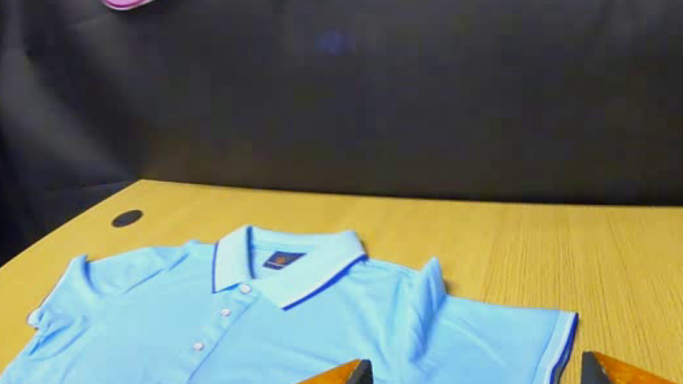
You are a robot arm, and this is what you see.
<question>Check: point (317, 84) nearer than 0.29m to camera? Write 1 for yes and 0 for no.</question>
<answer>0</answer>
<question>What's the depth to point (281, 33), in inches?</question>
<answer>around 19.4in</answer>
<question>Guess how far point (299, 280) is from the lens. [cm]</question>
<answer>around 40.6cm</answer>
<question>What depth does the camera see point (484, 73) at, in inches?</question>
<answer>around 16.9in</answer>
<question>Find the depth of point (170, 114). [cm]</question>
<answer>around 62.2cm</answer>
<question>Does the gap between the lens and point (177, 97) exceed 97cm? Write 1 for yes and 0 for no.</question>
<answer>0</answer>
